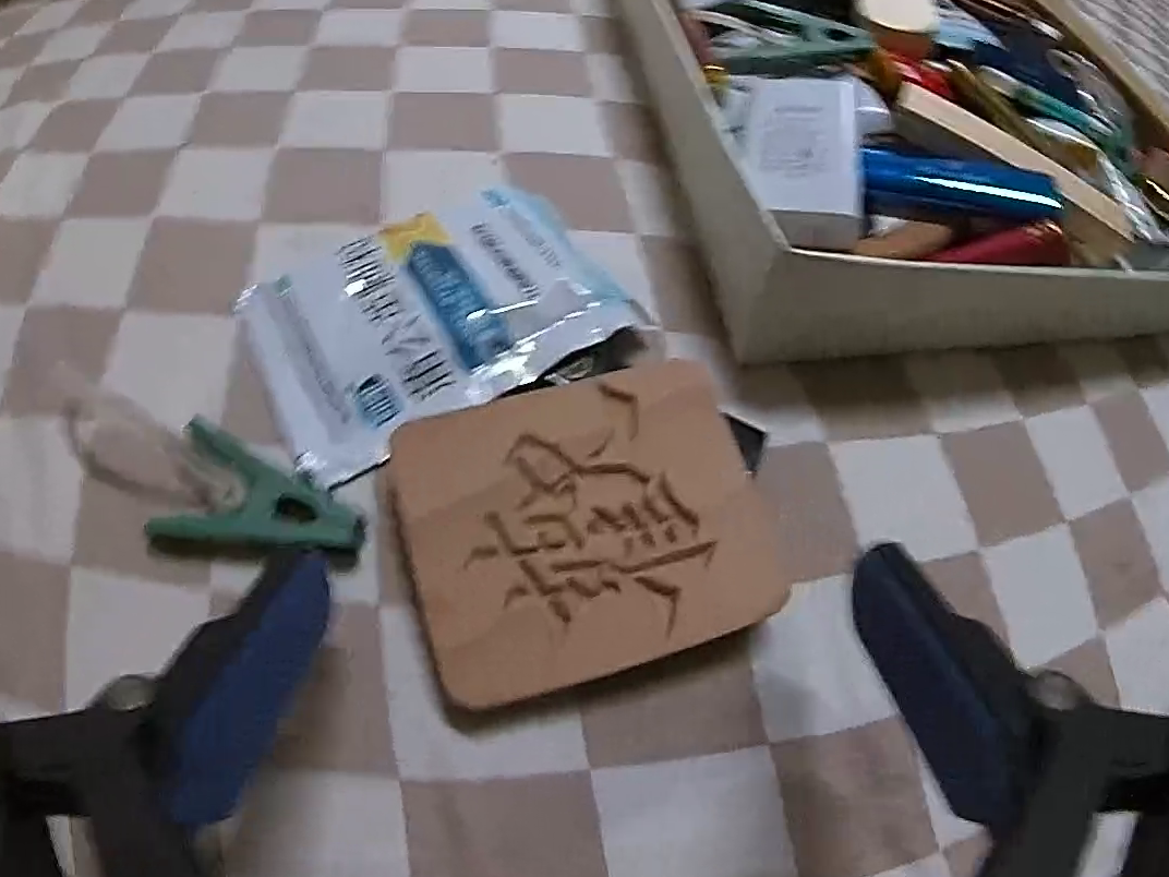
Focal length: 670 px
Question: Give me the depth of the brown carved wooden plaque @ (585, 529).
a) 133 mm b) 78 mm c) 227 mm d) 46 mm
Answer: a)

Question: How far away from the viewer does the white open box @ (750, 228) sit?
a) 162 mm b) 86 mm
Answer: a)

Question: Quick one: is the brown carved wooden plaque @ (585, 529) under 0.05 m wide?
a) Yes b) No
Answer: b)

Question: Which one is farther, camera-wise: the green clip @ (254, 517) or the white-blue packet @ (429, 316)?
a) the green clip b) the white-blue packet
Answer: b)

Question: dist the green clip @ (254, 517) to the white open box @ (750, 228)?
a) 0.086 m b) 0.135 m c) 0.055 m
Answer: b)

